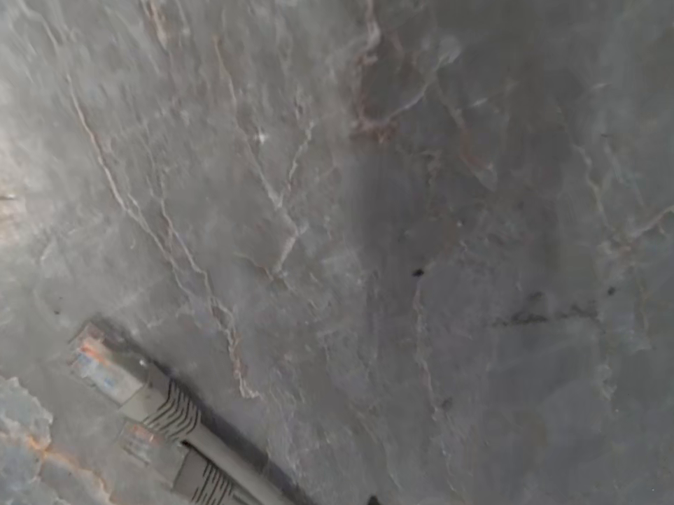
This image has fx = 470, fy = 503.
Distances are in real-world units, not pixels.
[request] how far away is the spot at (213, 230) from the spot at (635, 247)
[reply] 127 mm.
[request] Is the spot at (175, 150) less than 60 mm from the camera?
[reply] No.
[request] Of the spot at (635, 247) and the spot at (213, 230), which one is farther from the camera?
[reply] The spot at (635, 247).
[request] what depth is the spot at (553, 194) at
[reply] 148 mm.
